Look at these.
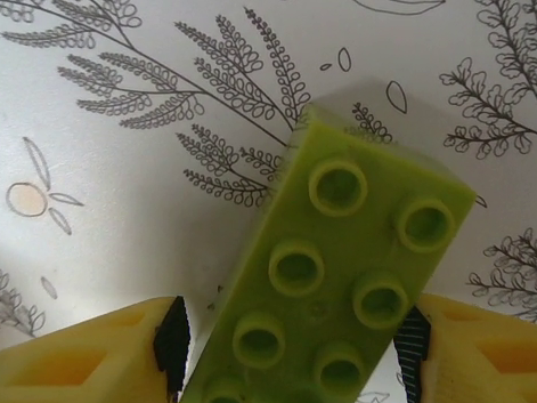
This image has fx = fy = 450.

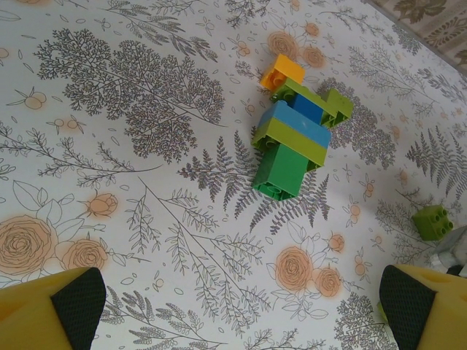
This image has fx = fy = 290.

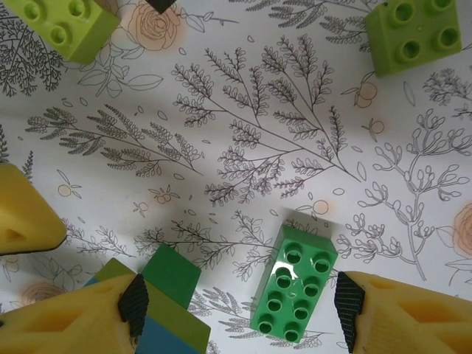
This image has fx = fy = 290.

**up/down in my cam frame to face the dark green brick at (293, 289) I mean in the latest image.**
down

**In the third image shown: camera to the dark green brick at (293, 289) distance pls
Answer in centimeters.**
16.3 cm

